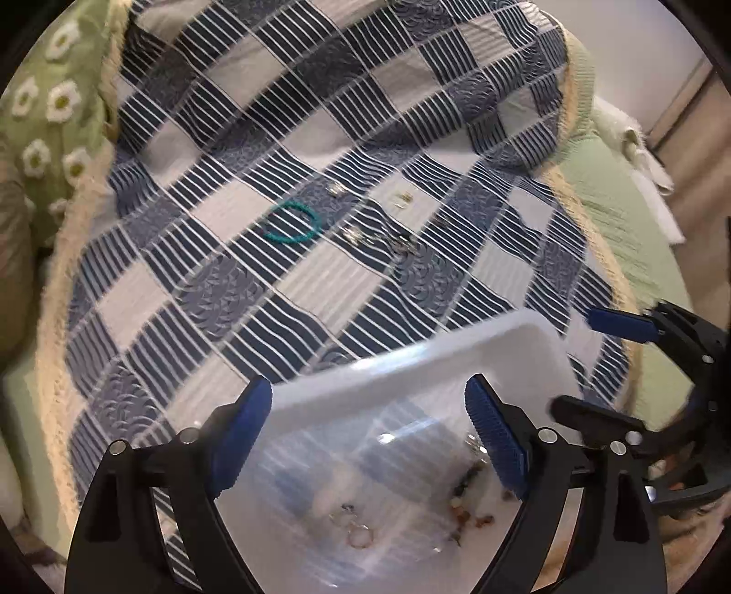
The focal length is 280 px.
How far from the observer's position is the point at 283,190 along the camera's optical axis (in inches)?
11.65

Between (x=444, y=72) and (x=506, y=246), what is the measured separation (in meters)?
0.258

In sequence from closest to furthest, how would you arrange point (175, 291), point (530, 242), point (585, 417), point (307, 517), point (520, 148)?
1. point (585, 417)
2. point (307, 517)
3. point (175, 291)
4. point (530, 242)
5. point (520, 148)

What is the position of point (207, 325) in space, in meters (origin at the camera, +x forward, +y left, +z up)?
(0.217, 0.136, -0.018)

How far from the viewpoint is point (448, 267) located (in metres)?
0.291

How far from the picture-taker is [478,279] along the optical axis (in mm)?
292

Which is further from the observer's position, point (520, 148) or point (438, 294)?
point (520, 148)

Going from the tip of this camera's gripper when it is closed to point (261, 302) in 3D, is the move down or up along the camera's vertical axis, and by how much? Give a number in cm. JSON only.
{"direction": "up", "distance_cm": 3.6}

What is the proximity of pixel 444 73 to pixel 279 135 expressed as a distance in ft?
0.791

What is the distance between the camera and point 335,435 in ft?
0.662

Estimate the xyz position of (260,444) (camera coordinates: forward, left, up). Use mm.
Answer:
(187, 80, -108)

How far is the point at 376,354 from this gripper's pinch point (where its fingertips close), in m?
0.105

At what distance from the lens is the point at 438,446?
0.211m

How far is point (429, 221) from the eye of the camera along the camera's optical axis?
1.034ft

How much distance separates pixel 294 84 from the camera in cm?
25.6

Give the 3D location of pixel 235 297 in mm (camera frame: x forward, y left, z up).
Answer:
(233, 115, 6)

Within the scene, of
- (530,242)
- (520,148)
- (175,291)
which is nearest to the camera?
(175,291)

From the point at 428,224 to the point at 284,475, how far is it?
0.966 ft

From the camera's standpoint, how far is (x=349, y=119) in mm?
311

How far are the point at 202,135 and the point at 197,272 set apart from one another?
0.630ft

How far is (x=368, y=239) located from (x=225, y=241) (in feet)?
0.485

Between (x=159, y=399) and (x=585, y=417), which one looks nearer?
(x=585, y=417)

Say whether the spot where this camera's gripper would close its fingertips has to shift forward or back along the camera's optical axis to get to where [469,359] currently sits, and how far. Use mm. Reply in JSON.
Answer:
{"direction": "forward", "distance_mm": 76}

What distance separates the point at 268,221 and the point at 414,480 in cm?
28.4

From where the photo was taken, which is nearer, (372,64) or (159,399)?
(159,399)

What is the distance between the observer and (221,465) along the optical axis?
0.207ft

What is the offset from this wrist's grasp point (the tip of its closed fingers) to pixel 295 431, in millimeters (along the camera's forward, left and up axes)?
(64, 52, -62)
